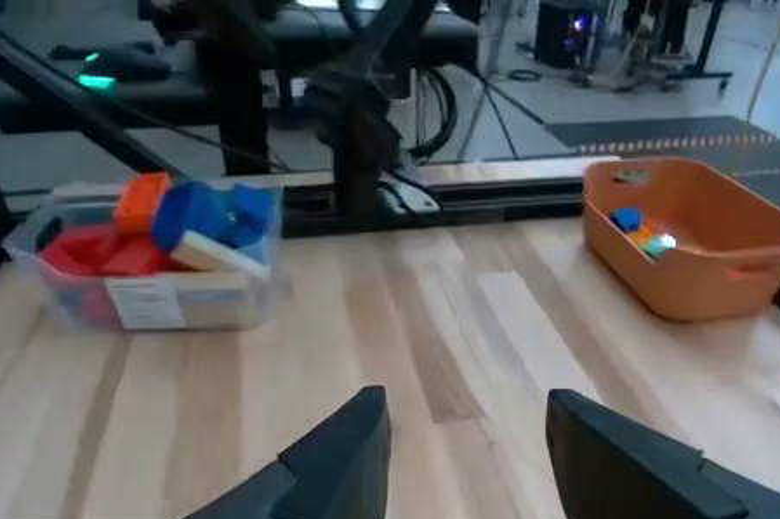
In reality, the orange bin is 21.4 centimetres wide.
In this image, the depth of the longer blocks is roughly 46.5 centimetres.
